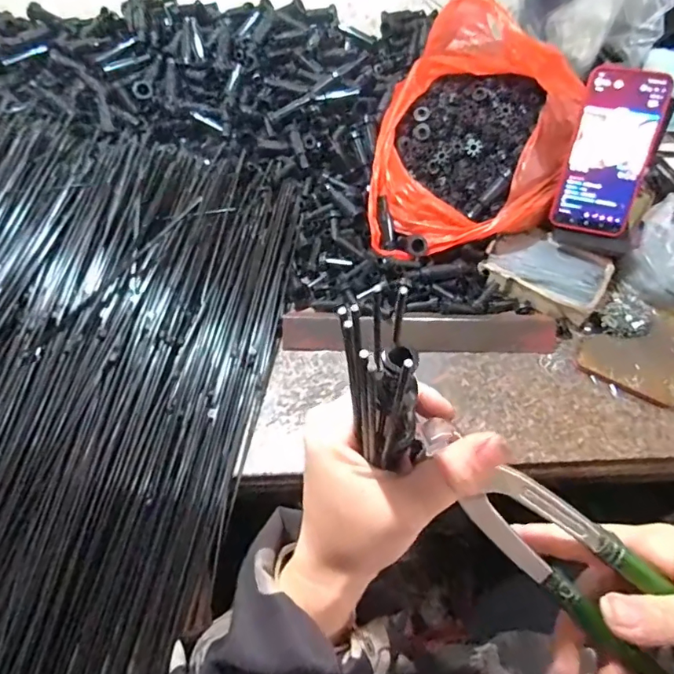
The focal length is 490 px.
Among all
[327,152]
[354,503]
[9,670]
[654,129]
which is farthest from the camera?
[327,152]

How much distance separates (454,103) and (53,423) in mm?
551

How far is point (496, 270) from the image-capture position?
1.739 ft

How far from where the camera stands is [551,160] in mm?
520

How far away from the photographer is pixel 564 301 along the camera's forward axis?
1.682 ft

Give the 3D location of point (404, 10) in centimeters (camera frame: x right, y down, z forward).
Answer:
(10.7, -51.3, 71.2)

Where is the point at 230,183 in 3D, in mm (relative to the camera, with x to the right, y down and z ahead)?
(-128, -189, 578)

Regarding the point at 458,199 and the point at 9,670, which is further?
the point at 458,199

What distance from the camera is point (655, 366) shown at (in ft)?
1.638

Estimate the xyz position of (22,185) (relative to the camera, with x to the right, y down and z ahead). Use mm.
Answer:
(-329, -162, 510)

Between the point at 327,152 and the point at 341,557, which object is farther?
the point at 327,152

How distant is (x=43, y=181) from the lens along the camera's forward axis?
0.517m

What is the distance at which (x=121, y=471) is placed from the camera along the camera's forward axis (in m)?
0.446

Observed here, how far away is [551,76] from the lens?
0.501 metres

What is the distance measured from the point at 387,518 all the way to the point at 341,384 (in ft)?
0.940

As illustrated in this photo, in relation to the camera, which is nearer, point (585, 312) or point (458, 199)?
point (585, 312)

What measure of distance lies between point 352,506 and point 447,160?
461 millimetres

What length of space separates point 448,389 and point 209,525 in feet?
0.841

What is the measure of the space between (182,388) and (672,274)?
0.516 metres

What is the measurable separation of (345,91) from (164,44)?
0.278 m

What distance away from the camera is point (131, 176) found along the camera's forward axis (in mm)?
539

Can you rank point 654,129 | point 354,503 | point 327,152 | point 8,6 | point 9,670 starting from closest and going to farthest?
point 354,503 → point 9,670 → point 654,129 → point 327,152 → point 8,6

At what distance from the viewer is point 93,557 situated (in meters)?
0.421
